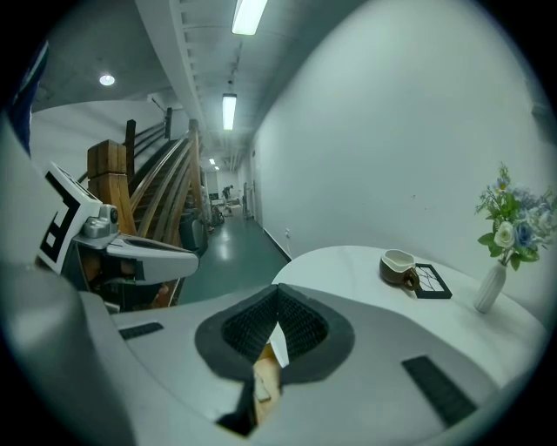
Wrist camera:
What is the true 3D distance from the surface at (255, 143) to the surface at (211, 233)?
2.26 metres
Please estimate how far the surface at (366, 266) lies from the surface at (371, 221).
0.32 metres
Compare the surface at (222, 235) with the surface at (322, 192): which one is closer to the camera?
the surface at (322, 192)
